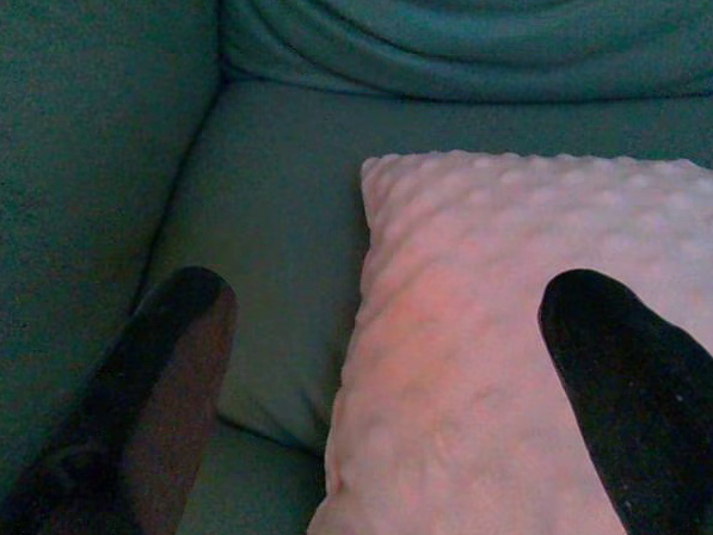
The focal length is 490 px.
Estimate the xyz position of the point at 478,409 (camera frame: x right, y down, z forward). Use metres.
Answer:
(0.043, 0.050, 0.171)

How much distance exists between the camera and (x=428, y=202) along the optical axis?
22.8 centimetres

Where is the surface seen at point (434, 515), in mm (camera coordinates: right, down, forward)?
(26, 83, 161)

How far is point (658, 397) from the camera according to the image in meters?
0.066

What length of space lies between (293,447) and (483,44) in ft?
0.892

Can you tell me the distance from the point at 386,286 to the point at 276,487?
10.6 centimetres

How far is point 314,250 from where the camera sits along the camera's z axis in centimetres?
28.1

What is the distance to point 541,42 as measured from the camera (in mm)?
313

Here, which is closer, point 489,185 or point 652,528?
point 652,528

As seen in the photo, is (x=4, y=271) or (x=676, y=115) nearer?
(x=4, y=271)

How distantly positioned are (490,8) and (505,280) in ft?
0.669

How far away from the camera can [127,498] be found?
0.192ft

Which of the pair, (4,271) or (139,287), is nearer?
(4,271)

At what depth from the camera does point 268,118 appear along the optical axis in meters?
0.333

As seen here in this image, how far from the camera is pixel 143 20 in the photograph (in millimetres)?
260

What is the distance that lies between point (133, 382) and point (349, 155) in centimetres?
26.5

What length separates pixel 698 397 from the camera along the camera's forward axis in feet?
0.205

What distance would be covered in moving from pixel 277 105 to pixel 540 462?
0.914ft

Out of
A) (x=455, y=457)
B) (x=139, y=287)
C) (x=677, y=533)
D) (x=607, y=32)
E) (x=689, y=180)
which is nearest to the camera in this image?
(x=677, y=533)

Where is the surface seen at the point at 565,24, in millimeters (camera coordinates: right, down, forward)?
(135, -157, 307)

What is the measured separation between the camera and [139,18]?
0.845 feet

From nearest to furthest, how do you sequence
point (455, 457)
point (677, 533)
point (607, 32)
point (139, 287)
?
point (677, 533)
point (455, 457)
point (139, 287)
point (607, 32)
